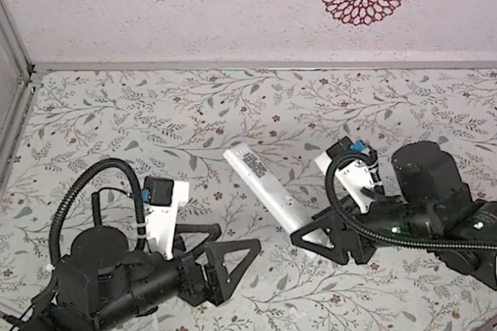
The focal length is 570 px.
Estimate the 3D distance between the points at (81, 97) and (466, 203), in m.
0.838
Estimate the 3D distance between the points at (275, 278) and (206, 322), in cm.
13.0
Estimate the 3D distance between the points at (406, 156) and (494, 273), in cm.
16.2
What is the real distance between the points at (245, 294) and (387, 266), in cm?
23.8
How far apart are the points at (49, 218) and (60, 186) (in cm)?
6.6
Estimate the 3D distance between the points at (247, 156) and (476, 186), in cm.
50.2
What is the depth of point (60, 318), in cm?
59.7
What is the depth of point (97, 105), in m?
1.171
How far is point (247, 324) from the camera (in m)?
0.882
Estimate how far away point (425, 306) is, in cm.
90.3
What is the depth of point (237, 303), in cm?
90.4
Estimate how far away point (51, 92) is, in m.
1.193
